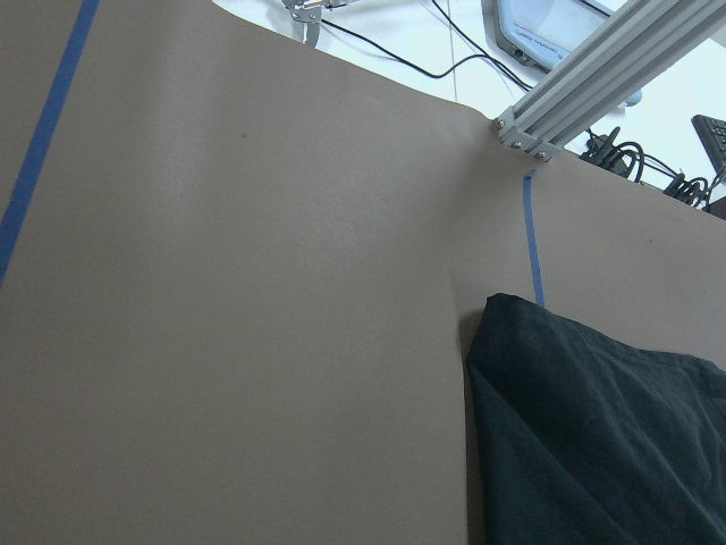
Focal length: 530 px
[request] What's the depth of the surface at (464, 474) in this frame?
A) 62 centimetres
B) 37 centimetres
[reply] B
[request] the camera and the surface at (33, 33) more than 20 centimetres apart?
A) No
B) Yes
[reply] B
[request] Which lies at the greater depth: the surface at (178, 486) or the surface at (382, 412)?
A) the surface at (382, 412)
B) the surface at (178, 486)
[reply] A
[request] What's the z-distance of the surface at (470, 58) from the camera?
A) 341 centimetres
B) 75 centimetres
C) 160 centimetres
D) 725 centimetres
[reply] B
